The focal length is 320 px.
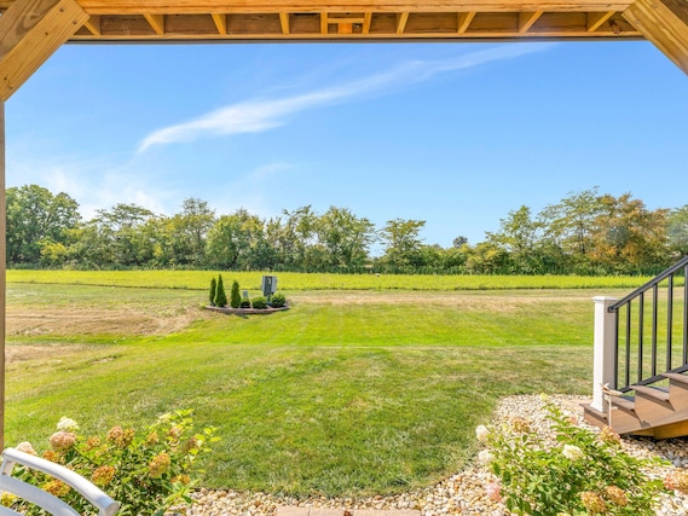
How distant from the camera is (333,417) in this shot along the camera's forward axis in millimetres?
2393

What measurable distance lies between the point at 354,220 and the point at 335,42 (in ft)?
5.21

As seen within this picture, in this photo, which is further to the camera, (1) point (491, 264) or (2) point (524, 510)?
(1) point (491, 264)

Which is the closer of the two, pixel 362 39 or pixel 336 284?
pixel 362 39

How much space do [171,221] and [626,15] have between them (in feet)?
10.3

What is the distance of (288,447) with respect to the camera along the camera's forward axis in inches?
83.4

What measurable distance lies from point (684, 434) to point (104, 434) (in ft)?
12.7

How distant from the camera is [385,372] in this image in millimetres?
2806

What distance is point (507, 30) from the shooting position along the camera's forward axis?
152 centimetres

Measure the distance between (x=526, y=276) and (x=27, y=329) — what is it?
4.44 metres

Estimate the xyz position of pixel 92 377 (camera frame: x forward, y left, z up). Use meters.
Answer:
(2.59, 2.08, -0.99)

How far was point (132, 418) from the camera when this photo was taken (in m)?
2.38

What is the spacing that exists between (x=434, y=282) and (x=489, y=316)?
58 cm

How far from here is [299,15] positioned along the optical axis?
5.04 ft

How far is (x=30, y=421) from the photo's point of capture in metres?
2.29

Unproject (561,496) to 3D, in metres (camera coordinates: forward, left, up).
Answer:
(1.12, -0.72, -0.79)

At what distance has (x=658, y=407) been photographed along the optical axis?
1966mm

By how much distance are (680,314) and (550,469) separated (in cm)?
289

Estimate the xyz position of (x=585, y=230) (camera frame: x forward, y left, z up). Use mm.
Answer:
(2997, -2145, 249)

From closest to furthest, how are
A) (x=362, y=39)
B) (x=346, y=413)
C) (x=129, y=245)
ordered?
(x=362, y=39), (x=346, y=413), (x=129, y=245)

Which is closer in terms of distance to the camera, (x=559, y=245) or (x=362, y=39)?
(x=362, y=39)

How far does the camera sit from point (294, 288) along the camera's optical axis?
3024mm

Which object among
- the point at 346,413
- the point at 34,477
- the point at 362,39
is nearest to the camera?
the point at 34,477
